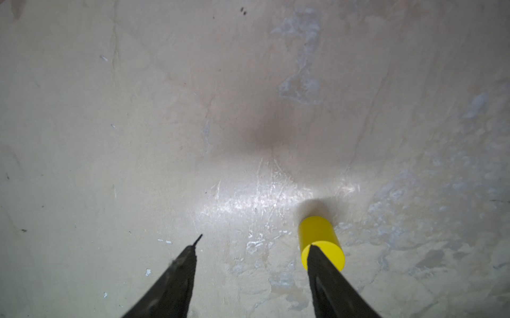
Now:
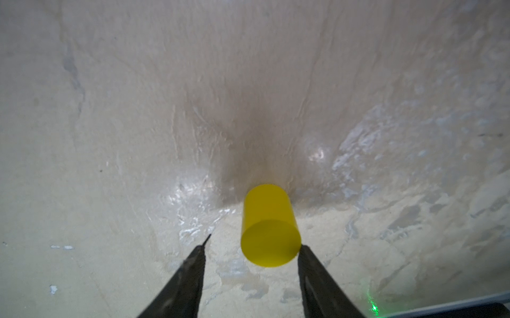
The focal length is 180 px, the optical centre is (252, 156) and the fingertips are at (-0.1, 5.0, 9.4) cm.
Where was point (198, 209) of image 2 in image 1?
[264, 227]
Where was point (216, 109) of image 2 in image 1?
[289, 162]
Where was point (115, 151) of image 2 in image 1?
[218, 181]
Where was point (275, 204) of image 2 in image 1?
[322, 232]
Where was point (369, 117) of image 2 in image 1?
[397, 178]
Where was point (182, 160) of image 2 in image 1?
[260, 192]
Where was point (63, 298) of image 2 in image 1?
[152, 280]
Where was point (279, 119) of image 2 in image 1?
[331, 173]
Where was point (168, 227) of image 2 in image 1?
[240, 238]
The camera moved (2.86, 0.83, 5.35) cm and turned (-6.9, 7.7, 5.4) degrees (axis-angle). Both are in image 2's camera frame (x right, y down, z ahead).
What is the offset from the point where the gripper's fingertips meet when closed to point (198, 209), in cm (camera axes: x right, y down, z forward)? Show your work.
Same point in image 1: (264, 227)
Lens distortion: small
Corrected for the turn = (264, 227) rotated by (6.9, -7.7, -5.4) degrees = (245, 203)
Parallax in x = 245 - 198 = 47 px
Pixels from centre = 245 - 252 = -7 px
Depth = (focal length × move right - pixels from centre × move ahead) / parallax = (180 × 2.86 - (-7) × 5.35) / 47 = (514.8 - (-37.45)) / 47 = 552.25 / 47 = 11.8 cm
Right of the camera ≈ -3.5 cm
Down from the camera ≈ 3.2 cm
From the fingertips = (right, down, depth) - fingertips = (-3.5, 3.2, 11.8) - (-0.1, 5.0, 9.4) = (-3.4, -1.8, 2.4) cm
Between the fingers? no
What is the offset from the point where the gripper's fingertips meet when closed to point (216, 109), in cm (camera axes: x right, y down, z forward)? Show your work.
Same point in image 1: (289, 162)
Lens distortion: small
Corrected for the turn = (289, 162) rotated by (6.9, -7.7, -5.4) degrees = (264, 138)
Parallax in x = 264 - 216 = 48 px
Pixels from centre = 264 - 252 = 12 px
Depth = (focal length × move right - pixels from centre × move ahead) / parallax = (180 × 2.86 - 12 × 5.35) / 48 = (514.8 - 64.2) / 48 = 450.6 / 48 = 9.4 cm
Right of the camera ≈ -1.9 cm
Down from the camera ≈ -2.3 cm
From the fingertips = (right, down, depth) - fingertips = (-1.9, -2.3, 9.4) - (-0.1, 5.0, 9.4) = (-1.8, -7.3, 0.0) cm
Between the fingers? no
